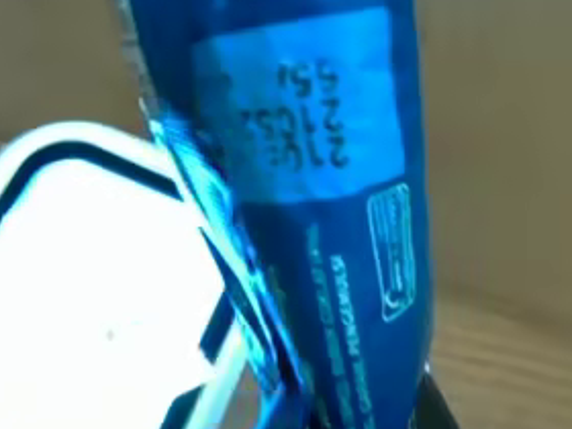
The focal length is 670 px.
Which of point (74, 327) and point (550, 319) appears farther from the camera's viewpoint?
point (550, 319)

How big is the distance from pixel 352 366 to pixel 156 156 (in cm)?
14.1

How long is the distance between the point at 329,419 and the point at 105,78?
230 mm

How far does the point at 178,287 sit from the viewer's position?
190 mm

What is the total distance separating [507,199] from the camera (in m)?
0.272

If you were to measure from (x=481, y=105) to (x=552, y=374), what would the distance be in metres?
0.134

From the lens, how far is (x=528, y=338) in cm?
30.2

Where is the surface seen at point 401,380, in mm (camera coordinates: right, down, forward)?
(13, 18, 74)

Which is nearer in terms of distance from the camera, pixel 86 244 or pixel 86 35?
pixel 86 244

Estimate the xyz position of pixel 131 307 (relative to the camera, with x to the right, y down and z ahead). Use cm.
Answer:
(-4.1, 2.5, 18.7)

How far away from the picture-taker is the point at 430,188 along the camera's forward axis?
0.279 m

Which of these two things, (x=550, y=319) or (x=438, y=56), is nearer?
(x=438, y=56)

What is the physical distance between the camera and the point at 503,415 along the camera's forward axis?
277mm

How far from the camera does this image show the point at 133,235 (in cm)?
19.3

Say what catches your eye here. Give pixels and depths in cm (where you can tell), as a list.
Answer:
- blue packet (305, 131)
- scanner (60, 354): 18.2 cm

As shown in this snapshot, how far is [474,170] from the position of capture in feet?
0.868

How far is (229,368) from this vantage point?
0.609 feet
